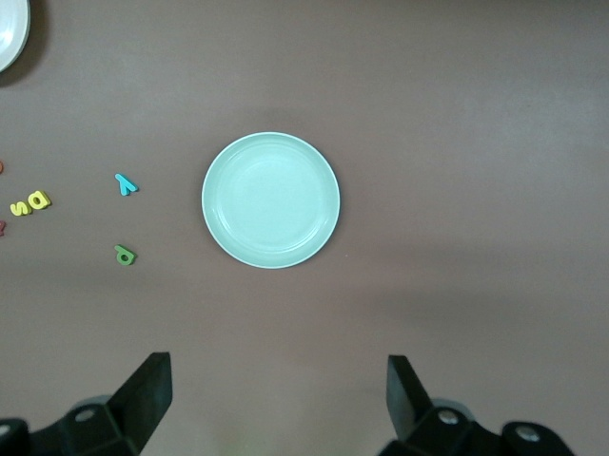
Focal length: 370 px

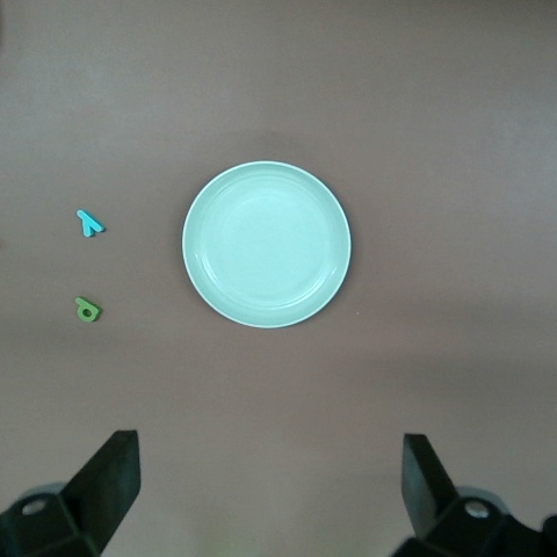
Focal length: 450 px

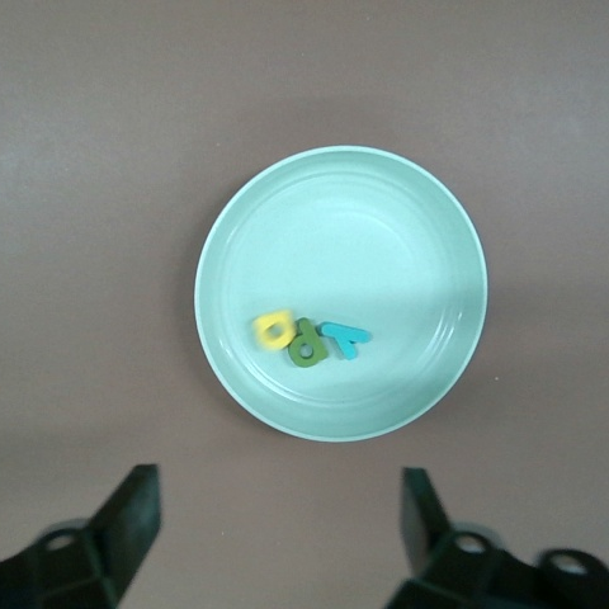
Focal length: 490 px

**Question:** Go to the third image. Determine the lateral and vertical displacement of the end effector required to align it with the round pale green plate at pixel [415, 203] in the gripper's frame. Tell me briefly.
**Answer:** Move 8.0 cm to the right and 10.9 cm up.

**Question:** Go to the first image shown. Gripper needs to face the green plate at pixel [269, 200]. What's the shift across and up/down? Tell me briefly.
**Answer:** That's 4.1 cm to the left and 5.7 cm up.

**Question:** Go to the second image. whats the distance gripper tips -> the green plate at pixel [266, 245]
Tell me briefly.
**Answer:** Around 40.2 cm to the green plate at pixel [266, 245].

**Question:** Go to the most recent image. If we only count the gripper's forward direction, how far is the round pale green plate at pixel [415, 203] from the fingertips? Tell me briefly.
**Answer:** 18.3 cm forward.

